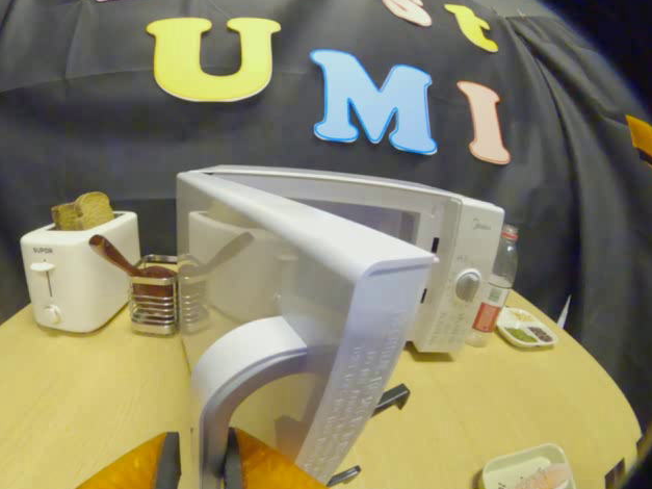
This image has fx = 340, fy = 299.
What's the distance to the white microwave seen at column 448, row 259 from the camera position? Around 45.5 centimeters.
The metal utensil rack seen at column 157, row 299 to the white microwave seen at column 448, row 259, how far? Around 43.1 centimeters.
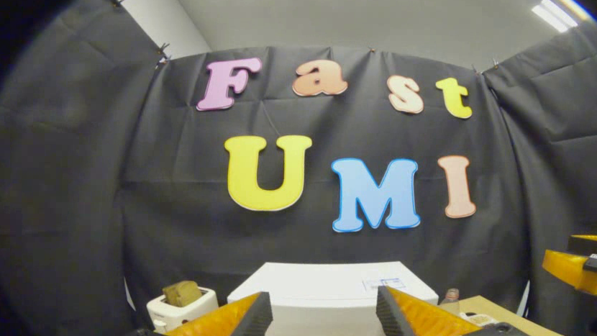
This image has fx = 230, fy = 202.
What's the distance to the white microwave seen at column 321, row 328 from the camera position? Around 33.4 centimeters.
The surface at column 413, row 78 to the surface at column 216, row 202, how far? Around 111.5 centimeters.
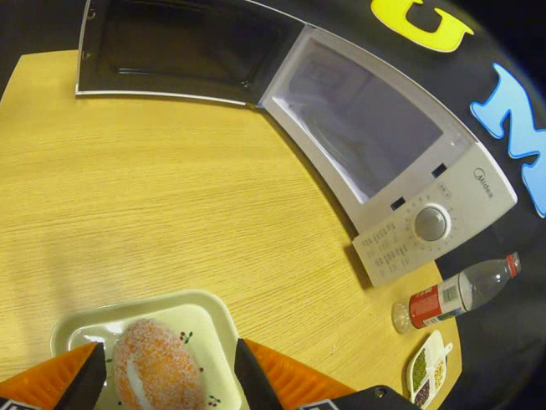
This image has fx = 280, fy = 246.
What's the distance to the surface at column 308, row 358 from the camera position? Around 24.6 centimeters.
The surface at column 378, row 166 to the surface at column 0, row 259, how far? Around 49.5 centimeters.
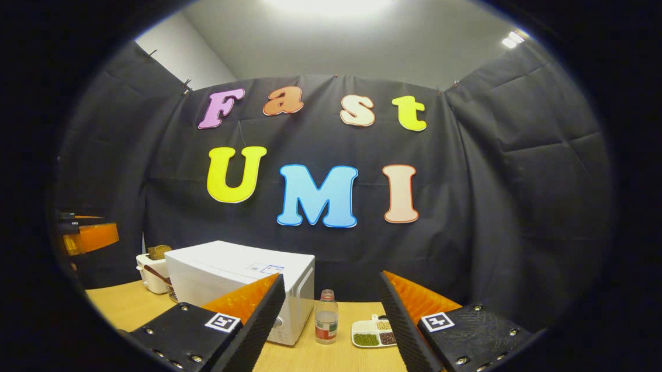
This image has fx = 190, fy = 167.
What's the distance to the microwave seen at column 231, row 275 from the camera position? Around 31.3 centimeters.
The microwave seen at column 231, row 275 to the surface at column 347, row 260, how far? Around 54.4 centimeters.
